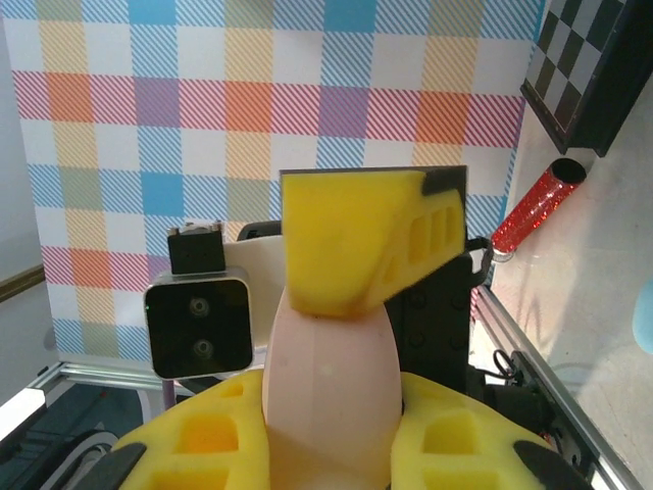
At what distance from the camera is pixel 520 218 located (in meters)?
0.539

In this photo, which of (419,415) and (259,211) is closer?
(419,415)

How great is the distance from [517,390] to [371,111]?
19.61 inches

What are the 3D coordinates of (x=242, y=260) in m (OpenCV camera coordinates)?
(-0.035, 0.006, 0.175)

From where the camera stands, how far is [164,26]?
70.7 centimetres

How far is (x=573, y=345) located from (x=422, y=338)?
389mm

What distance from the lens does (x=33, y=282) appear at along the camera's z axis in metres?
2.178

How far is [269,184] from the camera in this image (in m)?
0.771

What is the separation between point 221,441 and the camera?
63mm

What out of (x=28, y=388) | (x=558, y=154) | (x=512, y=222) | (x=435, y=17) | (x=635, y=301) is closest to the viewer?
(x=635, y=301)

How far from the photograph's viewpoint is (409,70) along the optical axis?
2.263 ft

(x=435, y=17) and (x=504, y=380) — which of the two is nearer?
(x=504, y=380)

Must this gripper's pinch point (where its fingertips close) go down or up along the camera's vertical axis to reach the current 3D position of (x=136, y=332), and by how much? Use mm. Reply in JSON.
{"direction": "down", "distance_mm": 160}

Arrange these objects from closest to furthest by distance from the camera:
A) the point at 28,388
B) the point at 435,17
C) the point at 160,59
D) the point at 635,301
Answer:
the point at 635,301, the point at 435,17, the point at 160,59, the point at 28,388

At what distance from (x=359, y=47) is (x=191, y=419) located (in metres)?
0.726

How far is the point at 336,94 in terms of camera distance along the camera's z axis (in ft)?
2.337

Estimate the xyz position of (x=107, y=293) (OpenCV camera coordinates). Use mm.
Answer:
(-474, 104, 883)

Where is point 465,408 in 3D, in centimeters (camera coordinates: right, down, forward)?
(2.6, 3.0, 7.2)

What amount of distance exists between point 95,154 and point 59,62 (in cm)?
17.3

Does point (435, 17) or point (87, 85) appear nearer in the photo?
point (435, 17)

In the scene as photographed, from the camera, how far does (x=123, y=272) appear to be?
0.862 meters

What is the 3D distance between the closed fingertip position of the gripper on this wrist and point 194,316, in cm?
8.6

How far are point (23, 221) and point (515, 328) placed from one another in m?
2.342

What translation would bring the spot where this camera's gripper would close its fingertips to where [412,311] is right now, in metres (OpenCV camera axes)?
(0.033, -0.010, 0.060)

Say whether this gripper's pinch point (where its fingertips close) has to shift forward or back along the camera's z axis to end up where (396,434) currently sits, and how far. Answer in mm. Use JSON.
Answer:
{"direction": "back", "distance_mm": 19}

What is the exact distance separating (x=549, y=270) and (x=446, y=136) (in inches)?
12.22

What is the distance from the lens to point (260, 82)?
2.357 feet
